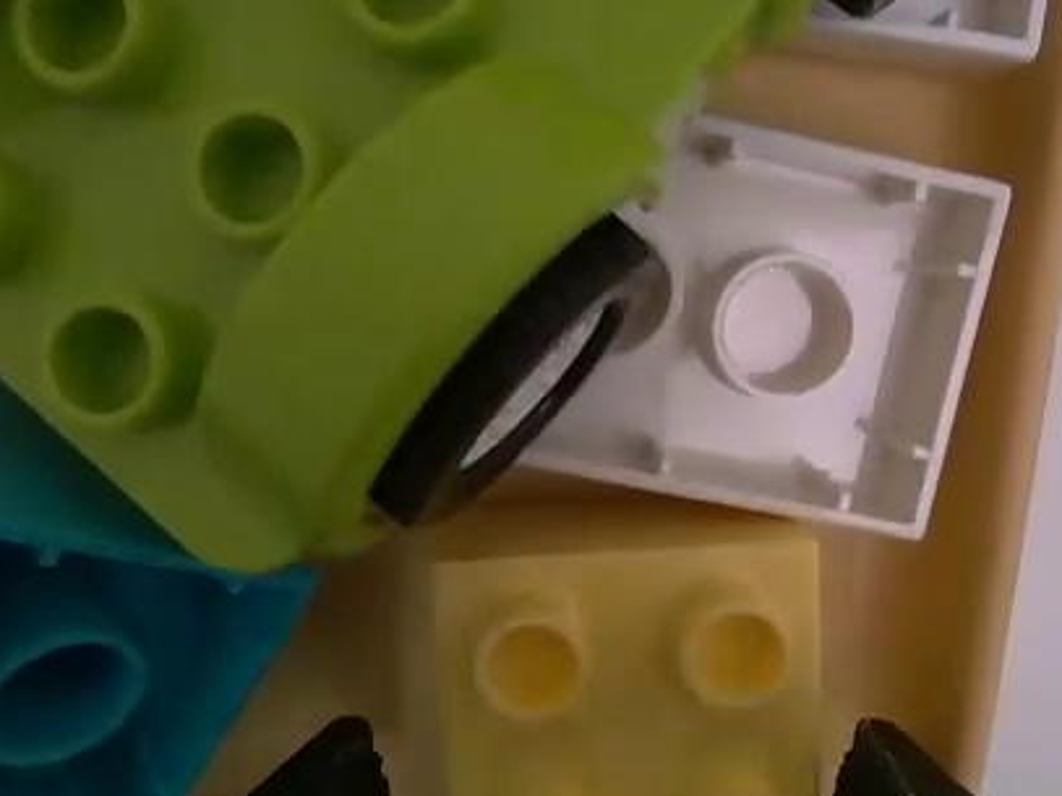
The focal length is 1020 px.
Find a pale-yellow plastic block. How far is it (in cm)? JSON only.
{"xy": [624, 651], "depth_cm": 8.3}
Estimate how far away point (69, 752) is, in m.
0.08
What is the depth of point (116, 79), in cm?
6.7
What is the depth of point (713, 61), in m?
0.07
